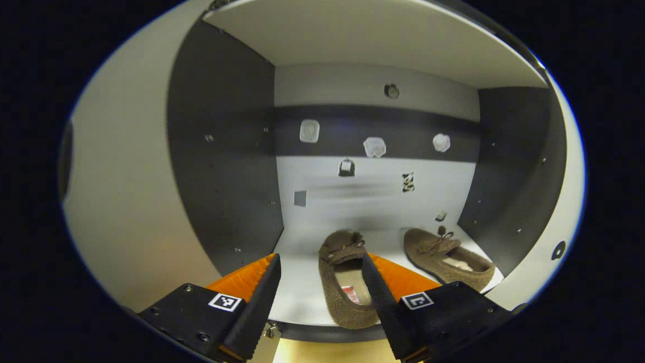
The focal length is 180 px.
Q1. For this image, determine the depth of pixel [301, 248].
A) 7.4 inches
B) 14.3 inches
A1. B)

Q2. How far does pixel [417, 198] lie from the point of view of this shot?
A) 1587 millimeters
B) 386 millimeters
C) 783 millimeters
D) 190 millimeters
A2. B)

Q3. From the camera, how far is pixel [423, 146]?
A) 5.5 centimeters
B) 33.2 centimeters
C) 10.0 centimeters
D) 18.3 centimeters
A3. B)

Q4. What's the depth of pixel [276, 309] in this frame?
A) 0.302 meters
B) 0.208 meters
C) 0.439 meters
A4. B)

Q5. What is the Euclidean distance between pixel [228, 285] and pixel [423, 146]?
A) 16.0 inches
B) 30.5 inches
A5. A)

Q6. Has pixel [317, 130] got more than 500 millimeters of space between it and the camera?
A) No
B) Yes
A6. A)

